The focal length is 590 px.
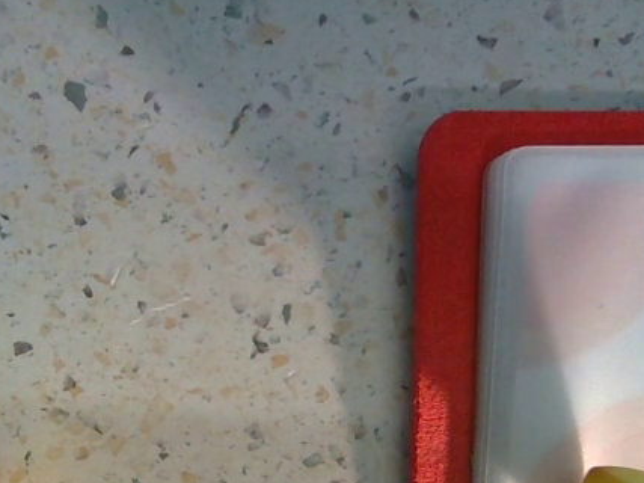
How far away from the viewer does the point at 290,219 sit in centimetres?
9.2

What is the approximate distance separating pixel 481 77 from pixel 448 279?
32 mm

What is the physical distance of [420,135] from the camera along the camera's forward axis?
0.094 meters

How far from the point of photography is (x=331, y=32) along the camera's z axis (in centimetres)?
9.2

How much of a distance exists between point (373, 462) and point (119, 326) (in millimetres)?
47

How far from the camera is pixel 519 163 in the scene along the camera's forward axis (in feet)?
0.290

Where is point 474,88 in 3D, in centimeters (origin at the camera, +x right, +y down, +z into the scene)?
(2.4, -2.4, 9.5)

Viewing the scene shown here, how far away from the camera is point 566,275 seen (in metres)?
0.089

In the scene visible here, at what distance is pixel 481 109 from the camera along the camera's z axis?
0.313 feet

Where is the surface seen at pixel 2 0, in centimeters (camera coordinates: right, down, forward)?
(-4.7, -3.6, 8.5)

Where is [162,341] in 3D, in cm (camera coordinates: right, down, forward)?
(-2.5, 1.6, 9.0)

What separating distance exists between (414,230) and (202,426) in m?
0.046

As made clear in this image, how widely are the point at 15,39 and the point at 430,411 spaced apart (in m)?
0.085

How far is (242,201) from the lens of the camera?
91 mm

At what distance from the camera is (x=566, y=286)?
0.294 ft

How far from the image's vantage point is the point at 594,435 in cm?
9.5
